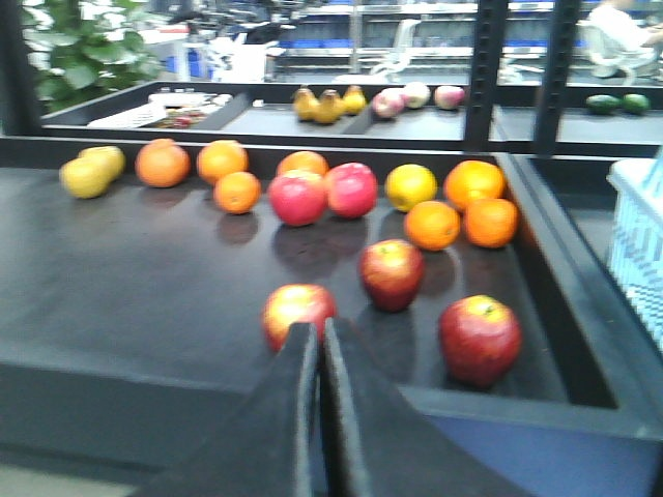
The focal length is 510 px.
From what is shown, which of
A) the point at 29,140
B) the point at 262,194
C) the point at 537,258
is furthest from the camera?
the point at 29,140

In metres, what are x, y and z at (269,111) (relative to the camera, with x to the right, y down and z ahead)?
(-0.169, -0.397, 1.755)

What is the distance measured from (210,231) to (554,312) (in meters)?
0.529

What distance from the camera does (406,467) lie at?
6.4 centimetres

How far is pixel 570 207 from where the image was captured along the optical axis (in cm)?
91.6

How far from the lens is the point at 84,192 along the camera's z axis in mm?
976

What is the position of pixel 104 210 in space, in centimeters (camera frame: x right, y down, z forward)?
(-39.1, -2.9, 93.6)

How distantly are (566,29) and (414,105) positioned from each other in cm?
81.8

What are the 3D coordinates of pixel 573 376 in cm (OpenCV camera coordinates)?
(23.1, 13.6, 47.0)

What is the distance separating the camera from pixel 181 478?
6.5 centimetres

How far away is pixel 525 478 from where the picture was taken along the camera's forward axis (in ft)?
1.242

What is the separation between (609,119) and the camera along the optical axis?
1513 millimetres

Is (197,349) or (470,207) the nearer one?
(197,349)

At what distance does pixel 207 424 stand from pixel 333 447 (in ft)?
1.192

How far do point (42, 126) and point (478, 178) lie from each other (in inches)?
40.73

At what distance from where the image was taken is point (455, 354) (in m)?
0.474

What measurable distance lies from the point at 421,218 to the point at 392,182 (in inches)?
6.42

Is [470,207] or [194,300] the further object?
[470,207]

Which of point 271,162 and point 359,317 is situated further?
point 271,162

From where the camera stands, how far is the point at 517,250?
0.734 metres

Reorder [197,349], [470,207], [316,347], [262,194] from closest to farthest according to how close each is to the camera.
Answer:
[316,347] → [197,349] → [470,207] → [262,194]

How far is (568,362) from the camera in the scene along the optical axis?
486mm

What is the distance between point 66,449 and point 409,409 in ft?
1.574
